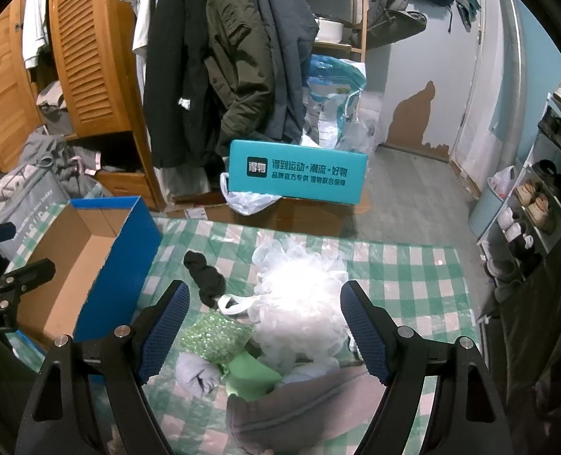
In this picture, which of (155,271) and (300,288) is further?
(155,271)

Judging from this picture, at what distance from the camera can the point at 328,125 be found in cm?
55.1

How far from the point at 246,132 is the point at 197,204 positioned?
0.416 metres

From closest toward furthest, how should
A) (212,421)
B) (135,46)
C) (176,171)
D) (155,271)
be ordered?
(212,421), (155,271), (135,46), (176,171)

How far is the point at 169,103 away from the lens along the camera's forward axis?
0.535 meters

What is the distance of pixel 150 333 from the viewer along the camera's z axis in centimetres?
6.8

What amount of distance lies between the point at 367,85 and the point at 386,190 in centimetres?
56.5

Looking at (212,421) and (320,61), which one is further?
(320,61)

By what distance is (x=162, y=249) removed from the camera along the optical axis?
0.407 m

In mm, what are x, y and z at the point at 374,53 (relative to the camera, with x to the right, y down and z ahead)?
(418, -745, 739)

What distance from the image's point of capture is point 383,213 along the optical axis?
1047 millimetres

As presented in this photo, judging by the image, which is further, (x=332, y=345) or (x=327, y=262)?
(x=327, y=262)

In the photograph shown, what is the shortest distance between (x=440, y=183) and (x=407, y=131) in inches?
17.68

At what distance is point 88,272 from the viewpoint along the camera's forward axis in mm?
362

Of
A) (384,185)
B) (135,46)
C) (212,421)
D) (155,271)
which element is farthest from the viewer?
(384,185)

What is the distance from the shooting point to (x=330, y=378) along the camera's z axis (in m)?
0.215

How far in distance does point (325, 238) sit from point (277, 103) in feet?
1.169

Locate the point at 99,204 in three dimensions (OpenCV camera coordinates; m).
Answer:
(-0.357, -0.046, 0.359)

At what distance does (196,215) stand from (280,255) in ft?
1.921

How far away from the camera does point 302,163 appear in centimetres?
55.6

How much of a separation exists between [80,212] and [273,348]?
19.35 inches

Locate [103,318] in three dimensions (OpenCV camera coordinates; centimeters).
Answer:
(-24.0, 12.8, 23.4)

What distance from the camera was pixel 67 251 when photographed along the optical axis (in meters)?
0.349
